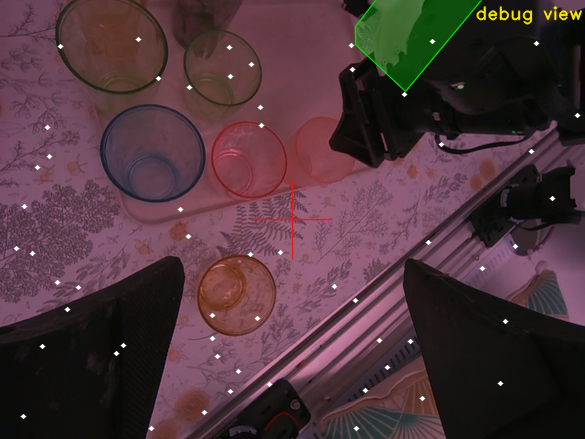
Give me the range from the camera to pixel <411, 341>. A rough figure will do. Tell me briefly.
The scene depth at pixel <411, 341> is 56 cm.
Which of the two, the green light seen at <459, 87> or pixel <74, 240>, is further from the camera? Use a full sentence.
In this photo, of the green light seen at <459, 87> and pixel <74, 240>, the more distant one is pixel <74, 240>.
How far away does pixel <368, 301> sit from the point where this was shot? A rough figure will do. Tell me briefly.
Looking through the camera, pixel <368, 301> is about 53 cm away.
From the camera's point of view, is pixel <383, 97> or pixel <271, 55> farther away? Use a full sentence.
Ranking pixel <271, 55> and pixel <383, 97> by depth, the farther comes out as pixel <271, 55>.
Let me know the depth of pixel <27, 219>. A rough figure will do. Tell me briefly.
The distance from the camera to pixel <27, 219> is 38 cm.
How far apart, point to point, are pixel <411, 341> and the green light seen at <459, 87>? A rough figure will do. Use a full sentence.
The green light seen at <459, 87> lies at a distance from pixel <411, 341> of about 45 cm.
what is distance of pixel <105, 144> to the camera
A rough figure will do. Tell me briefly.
Looking through the camera, pixel <105, 144> is about 29 cm away.
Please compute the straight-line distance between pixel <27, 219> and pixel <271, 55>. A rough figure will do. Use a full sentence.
Taking depth into account, pixel <27, 219> and pixel <271, 55> are 36 cm apart.
